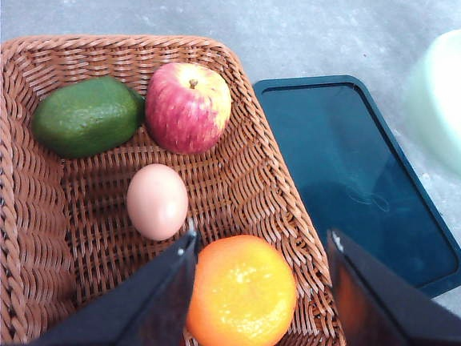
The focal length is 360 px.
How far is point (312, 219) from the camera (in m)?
0.351
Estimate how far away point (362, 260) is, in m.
0.101
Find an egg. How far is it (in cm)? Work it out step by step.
Pixel: (157, 199)
Endpoints: (157, 164), (157, 240)
Apparent size = 240 - 164 = 76 px
Physical size ≈ 5.7 cm
Depth = focal length · physical size / apparent size = 360 · 5.7 / 76 = 27.0 cm
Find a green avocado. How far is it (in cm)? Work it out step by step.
Pixel: (91, 115)
Endpoints: (78, 83), (99, 151)
Apparent size = √((99 - 78)² + (151 - 83)²) = 71 px
Physical size ≈ 5.3 cm
Depth = focal length · physical size / apparent size = 360 · 5.3 / 71 = 26.9 cm
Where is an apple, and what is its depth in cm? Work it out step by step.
Pixel: (187, 97)
Endpoints: (188, 63), (188, 153)
Apparent size = 153 - 63 = 90 px
Physical size ≈ 7.5 cm
Depth = focal length · physical size / apparent size = 360 · 7.5 / 90 = 30.0 cm
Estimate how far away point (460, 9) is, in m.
0.714
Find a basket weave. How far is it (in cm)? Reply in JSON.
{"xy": [72, 246], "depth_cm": 26.4}
